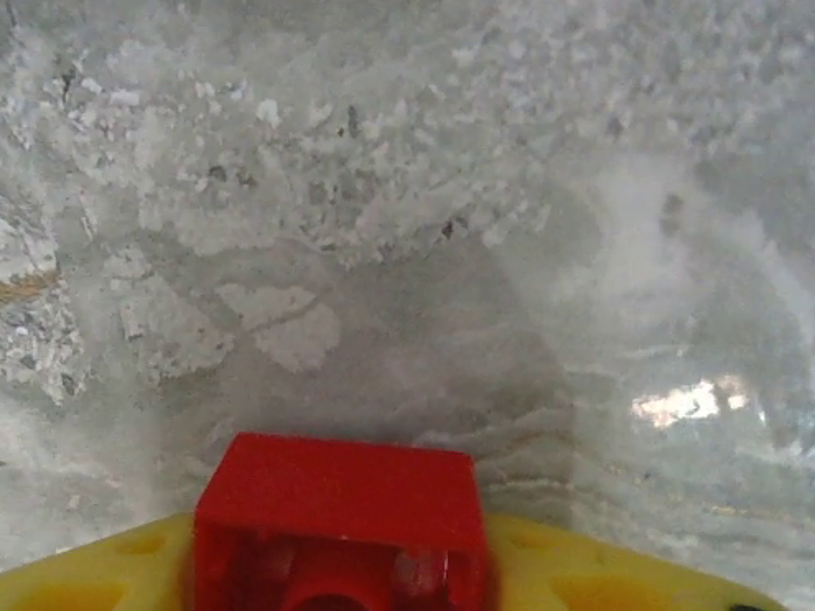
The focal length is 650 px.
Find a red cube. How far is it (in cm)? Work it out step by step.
Location: (341, 550)
Opposite edges: (195, 562), (486, 562)
Span in pixels = 486 - 195 = 291 px
True span ≈ 3.4 cm
Distance = focal length · true span / span in pixels = 650 · 3.4 / 291 = 7.6 cm
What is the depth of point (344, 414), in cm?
9.0
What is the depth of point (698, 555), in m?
0.089
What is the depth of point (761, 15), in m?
0.071
